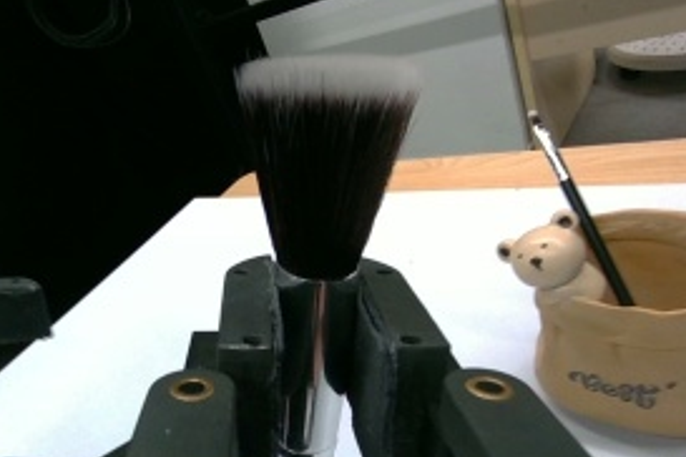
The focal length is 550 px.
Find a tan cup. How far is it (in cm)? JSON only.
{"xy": [639, 365], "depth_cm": 21.3}
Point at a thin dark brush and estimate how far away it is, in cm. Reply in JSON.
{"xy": [327, 104], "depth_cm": 6.9}
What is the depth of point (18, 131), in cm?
130.2
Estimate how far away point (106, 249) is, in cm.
150.6
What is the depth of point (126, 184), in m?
1.536
